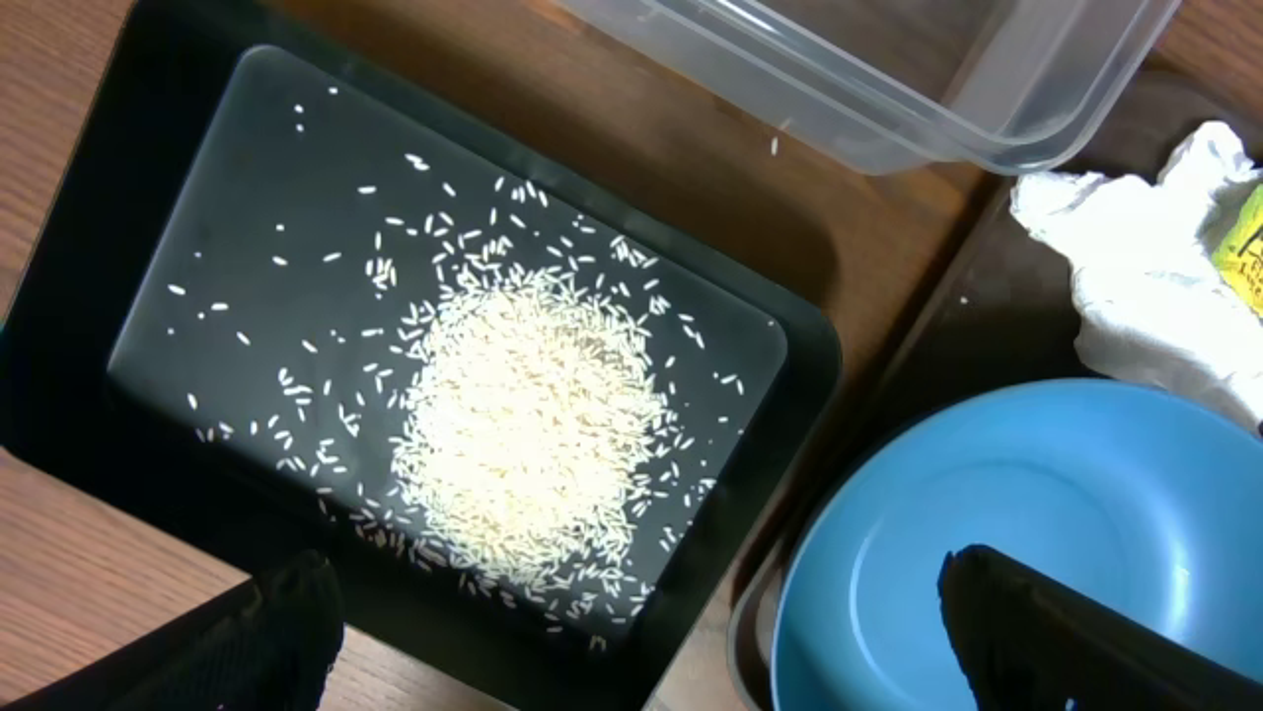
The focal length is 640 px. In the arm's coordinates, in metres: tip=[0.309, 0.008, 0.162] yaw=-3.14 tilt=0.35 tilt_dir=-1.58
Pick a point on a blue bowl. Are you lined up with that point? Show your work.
Blue bowl: at (1090, 474)
Where the gripper would land: (631, 394)
Gap right in the image ≈ 0.187 m
Gap up in the image ≈ -0.028 m
Image right, in the arm's axes = (cos(yaw), sin(yaw)) = (cos(-3.14), sin(-3.14)) = (-1.000, -0.002)
Image up, in the arm's axes = (-sin(yaw), cos(yaw)) = (0.002, -1.000)
Move = gap right × image right + gap up × image up = 0.187 × (-1.000, -0.002) + (-0.028) × (0.002, -1.000) = (-0.187, 0.028) m
Goal = tip + move = (0.309, 0.008) + (-0.187, 0.028) = (0.122, 0.036) m
Distance to move = √((-0.187)² + 0.028²) = 0.189 m
Lined up (within 0.02 m)? 0.189 ≥ 0.02, so no
